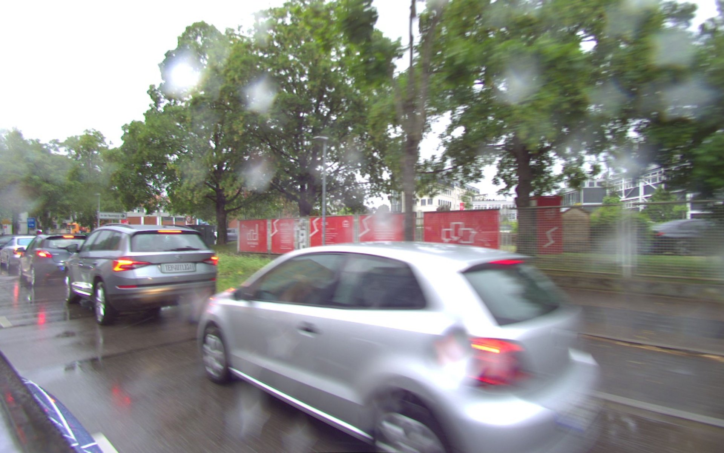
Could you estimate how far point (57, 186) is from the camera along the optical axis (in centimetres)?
3084

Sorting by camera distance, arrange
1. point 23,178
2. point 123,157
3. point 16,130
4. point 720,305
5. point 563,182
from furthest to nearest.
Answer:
point 16,130, point 23,178, point 123,157, point 563,182, point 720,305

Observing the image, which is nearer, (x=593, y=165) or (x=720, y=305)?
(x=720, y=305)

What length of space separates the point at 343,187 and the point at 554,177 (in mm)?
10065

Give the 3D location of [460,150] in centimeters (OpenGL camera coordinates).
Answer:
(382, 267, -1383)

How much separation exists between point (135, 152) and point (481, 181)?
1719 centimetres

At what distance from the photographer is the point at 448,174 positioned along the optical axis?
1416 centimetres

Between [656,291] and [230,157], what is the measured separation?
15449mm

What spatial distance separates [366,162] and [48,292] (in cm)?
1595

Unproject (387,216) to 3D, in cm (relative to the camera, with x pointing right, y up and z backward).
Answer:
(100, 29, -1207)

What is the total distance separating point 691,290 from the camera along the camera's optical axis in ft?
27.4

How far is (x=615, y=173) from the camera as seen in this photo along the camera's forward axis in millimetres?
14343

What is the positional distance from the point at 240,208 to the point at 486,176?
655 inches

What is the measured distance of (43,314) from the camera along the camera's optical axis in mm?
10435

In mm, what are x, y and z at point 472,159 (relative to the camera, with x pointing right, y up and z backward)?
(3647, 2009, -11782)

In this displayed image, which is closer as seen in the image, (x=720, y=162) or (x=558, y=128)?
(x=558, y=128)

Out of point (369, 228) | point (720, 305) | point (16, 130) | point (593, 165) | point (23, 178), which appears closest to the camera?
point (720, 305)

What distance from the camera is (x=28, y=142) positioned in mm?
55881

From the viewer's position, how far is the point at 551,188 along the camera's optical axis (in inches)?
657

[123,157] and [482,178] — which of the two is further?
[123,157]

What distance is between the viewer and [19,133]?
180 feet

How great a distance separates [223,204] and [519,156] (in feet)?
60.8

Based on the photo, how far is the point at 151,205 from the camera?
26.8 meters
